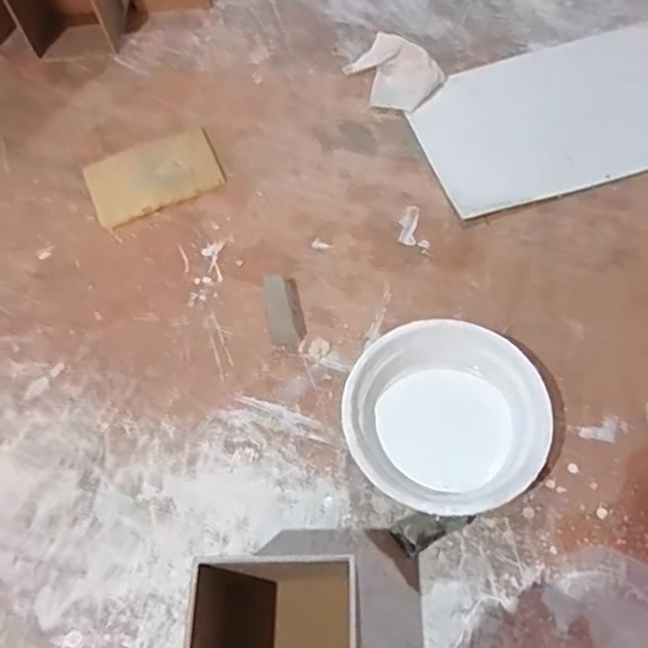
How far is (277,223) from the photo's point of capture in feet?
2.306

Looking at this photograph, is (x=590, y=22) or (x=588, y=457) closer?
(x=588, y=457)

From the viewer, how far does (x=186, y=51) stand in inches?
33.90

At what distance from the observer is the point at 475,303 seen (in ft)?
2.084

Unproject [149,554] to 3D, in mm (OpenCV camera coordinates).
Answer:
(-148, 196, 533)

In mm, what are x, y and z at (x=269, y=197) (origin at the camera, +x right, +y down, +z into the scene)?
(-63, -147, 723)

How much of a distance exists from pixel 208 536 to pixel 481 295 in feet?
1.166

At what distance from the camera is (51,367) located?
0.632 m

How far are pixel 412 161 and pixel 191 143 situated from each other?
10.70 inches

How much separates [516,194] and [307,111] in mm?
288

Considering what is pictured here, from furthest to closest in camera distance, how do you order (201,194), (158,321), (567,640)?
(201,194) → (158,321) → (567,640)

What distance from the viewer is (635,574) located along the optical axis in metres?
0.495

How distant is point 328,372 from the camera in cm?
60.8

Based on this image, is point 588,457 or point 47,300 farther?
point 47,300

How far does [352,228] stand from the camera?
693mm

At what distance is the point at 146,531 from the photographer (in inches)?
21.38

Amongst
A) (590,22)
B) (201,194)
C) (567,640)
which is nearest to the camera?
(567,640)

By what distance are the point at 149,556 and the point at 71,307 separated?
0.284 metres

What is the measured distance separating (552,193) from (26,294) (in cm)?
59.5

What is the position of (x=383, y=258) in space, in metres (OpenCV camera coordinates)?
(0.065, -0.072, 0.672)

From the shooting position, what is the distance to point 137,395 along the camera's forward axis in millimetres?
610

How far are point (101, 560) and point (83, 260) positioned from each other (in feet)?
1.071

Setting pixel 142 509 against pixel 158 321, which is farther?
pixel 158 321
